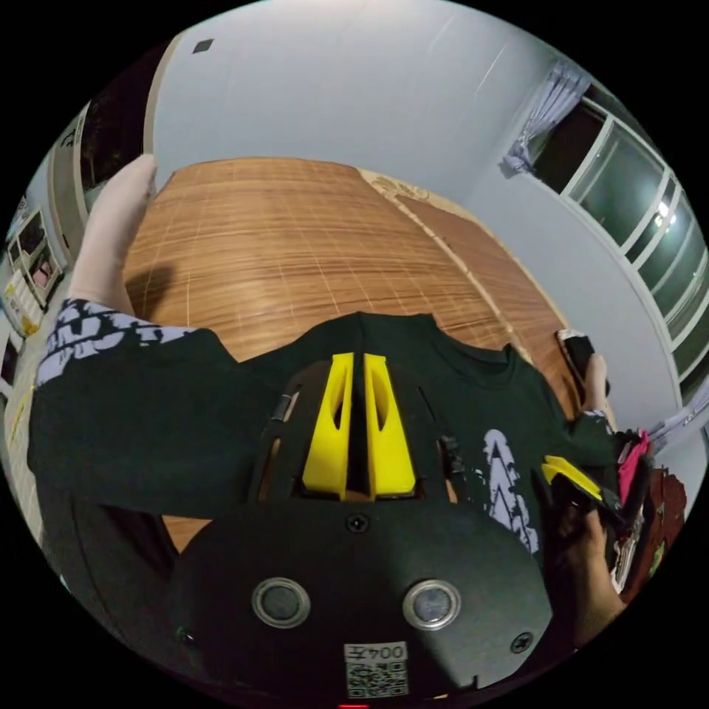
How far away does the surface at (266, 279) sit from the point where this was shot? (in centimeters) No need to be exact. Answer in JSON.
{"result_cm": 29}
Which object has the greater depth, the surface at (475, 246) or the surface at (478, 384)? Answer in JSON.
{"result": "surface at (475, 246)"}
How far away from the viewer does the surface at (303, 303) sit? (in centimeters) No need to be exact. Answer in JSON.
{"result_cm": 29}
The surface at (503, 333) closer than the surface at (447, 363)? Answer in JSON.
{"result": false}
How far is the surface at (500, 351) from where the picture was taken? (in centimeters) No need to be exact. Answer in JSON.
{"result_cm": 37}
